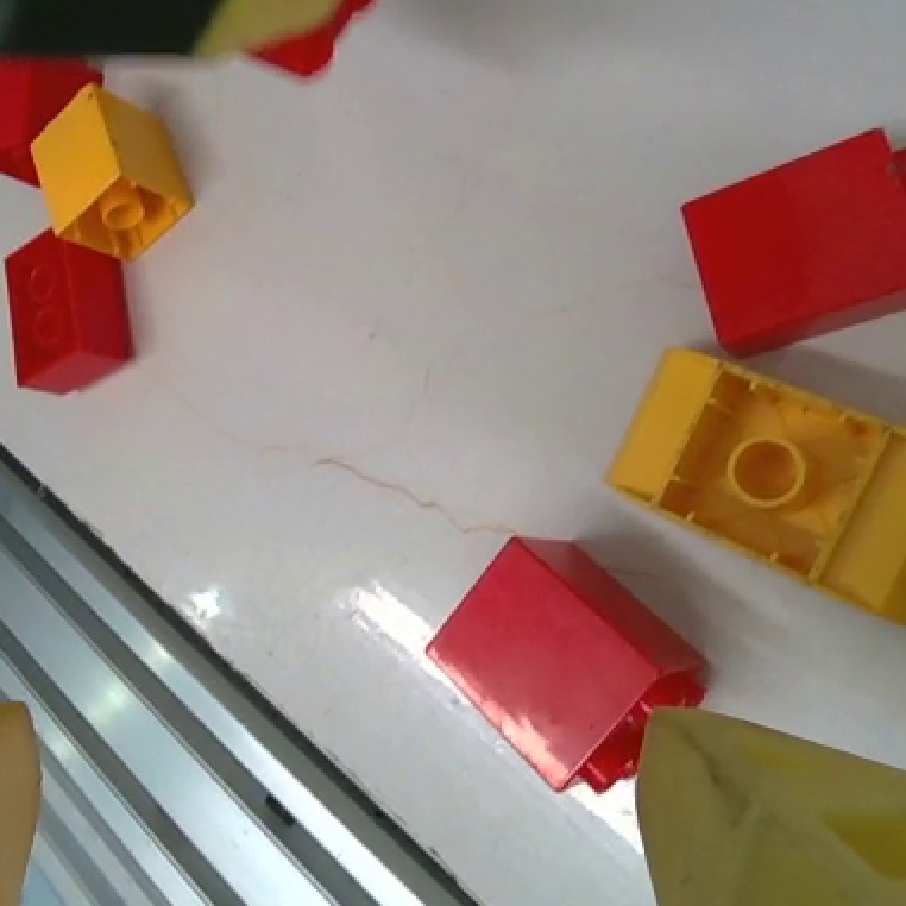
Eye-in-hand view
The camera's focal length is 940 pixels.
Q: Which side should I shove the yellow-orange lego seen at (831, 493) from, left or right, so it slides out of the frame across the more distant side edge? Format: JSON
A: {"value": "right"}
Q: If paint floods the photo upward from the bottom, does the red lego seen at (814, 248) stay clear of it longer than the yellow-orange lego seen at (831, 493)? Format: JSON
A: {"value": "yes"}
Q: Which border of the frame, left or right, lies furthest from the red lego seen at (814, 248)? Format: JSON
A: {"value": "left"}
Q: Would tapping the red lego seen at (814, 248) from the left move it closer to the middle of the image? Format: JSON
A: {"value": "no"}
